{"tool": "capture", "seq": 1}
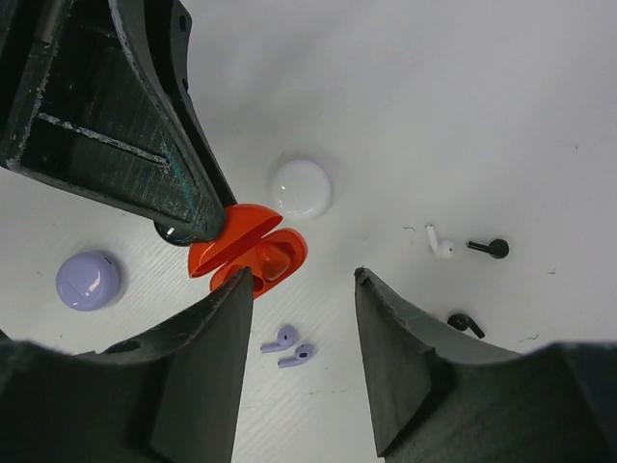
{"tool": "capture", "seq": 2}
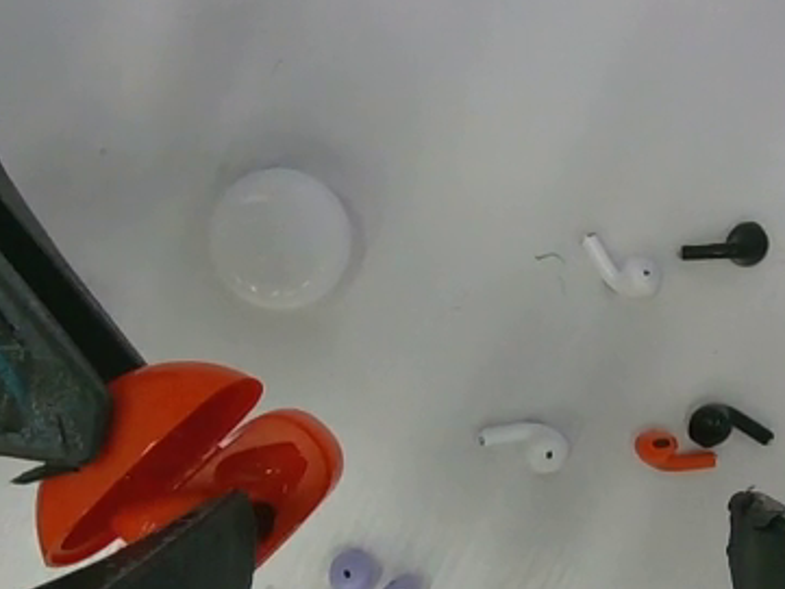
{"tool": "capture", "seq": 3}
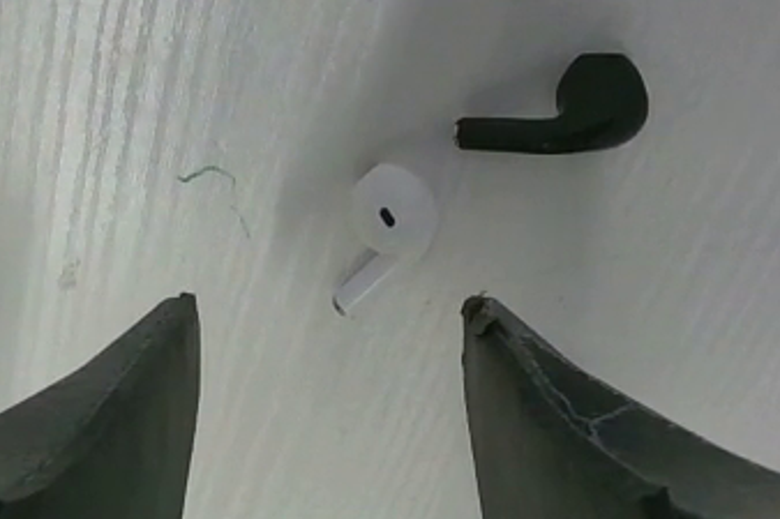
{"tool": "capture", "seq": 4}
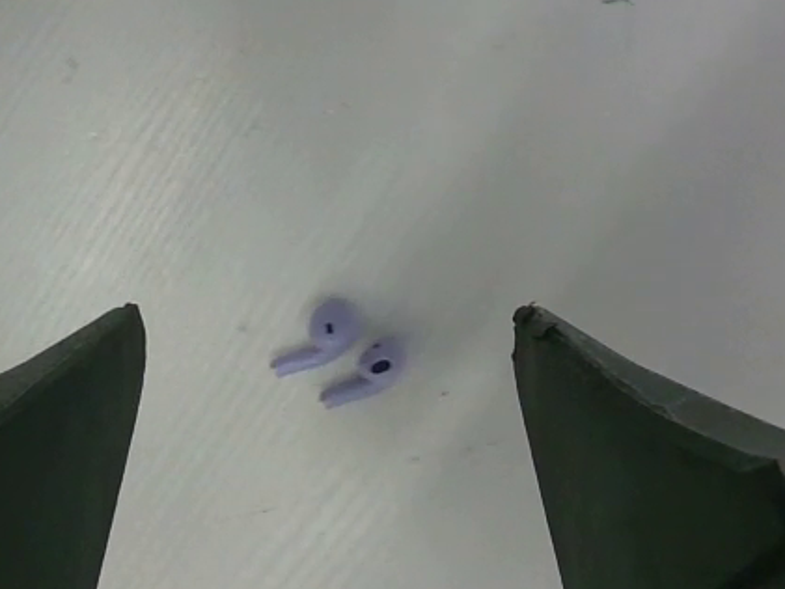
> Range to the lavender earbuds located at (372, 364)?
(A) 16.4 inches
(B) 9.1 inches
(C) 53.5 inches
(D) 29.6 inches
B
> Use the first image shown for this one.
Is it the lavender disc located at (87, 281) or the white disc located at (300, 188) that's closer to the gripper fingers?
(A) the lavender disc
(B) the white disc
B
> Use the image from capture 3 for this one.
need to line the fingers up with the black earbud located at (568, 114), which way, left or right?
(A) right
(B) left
A
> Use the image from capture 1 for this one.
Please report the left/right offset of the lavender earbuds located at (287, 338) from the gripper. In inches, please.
left: 0.6 inches
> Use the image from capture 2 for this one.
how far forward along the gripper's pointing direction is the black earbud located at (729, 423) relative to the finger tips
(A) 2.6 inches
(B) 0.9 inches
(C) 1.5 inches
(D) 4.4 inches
D
